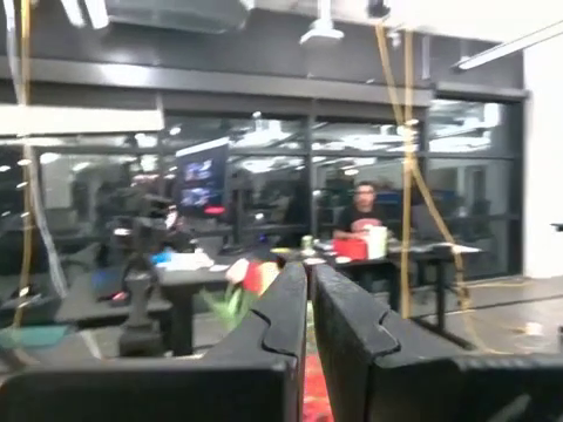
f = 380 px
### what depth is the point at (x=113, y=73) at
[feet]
10.4 feet

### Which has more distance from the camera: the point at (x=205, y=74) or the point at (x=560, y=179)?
the point at (x=560, y=179)

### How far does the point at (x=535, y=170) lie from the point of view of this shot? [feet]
16.2 feet

